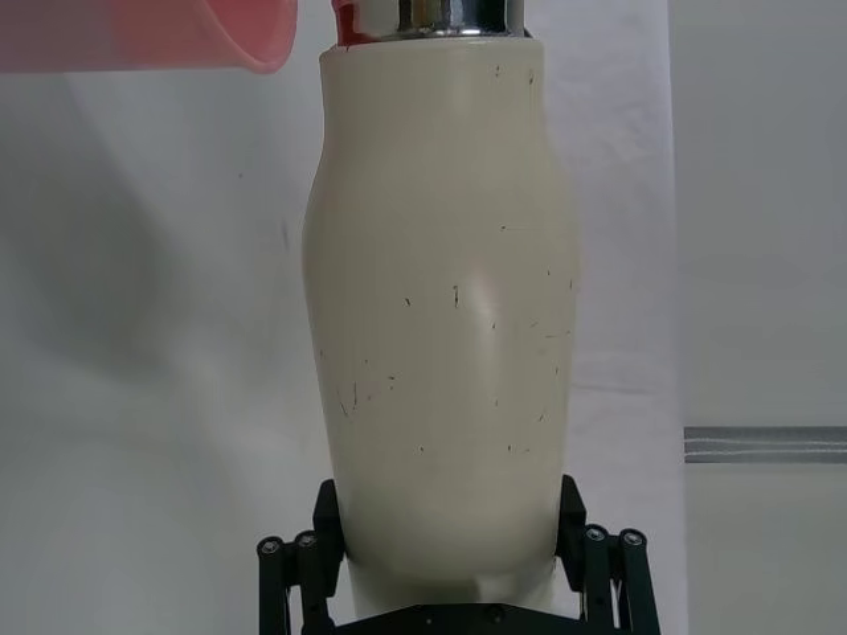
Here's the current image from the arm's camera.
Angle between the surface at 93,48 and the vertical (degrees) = 5°
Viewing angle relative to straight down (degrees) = 80°
